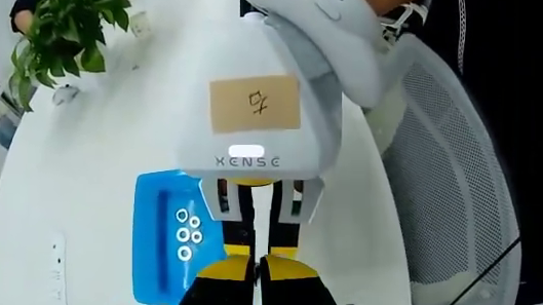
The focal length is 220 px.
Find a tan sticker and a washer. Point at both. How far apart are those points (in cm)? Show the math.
Tan sticker: pixel (259, 103), depth ≈ 5.9 cm
Washer: pixel (184, 252), depth ≈ 25.8 cm
Gap across the image ≈ 17.1 cm
Depth gap = 25.8 − 5.9 = 19.9 cm
Distance = √(gap across the image² + depth gap²) = √(17.1² + 19.9²) = 26.2 cm
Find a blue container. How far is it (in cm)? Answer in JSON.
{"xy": [167, 195], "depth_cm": 29.7}
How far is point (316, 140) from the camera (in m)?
0.061
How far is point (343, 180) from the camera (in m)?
0.290
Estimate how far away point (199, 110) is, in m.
0.062
